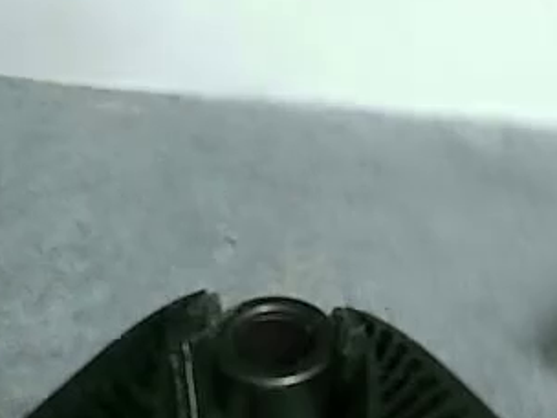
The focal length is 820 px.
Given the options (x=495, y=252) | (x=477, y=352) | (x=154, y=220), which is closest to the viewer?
(x=477, y=352)

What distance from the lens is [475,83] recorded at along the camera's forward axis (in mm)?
507

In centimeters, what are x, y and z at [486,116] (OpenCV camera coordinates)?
(13.2, -5.9, 51.8)

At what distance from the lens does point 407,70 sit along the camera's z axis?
0.52m

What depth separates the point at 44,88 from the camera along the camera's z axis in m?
0.60

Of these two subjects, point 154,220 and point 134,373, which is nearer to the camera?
point 134,373

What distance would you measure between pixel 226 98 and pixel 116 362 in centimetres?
47.2

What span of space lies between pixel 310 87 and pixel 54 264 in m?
0.20

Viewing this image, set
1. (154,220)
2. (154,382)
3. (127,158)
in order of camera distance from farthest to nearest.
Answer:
(127,158) > (154,220) > (154,382)

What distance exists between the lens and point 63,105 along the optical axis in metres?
0.58

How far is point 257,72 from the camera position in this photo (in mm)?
551

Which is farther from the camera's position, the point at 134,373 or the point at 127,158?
the point at 127,158

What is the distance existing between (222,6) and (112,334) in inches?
8.98

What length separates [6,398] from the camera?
0.39m

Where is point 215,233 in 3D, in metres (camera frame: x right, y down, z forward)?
(-0.035, 0.014, 0.460)

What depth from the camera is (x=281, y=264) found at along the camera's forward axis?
0.44m

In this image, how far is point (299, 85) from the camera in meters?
0.55

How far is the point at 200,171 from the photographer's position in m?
0.51

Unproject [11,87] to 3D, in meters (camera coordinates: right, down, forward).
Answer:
(-0.194, -0.089, 0.611)

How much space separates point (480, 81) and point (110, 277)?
0.822 ft

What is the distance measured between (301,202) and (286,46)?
11.7cm

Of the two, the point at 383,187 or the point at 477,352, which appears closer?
the point at 477,352

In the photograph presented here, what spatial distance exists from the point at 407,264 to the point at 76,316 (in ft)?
0.56
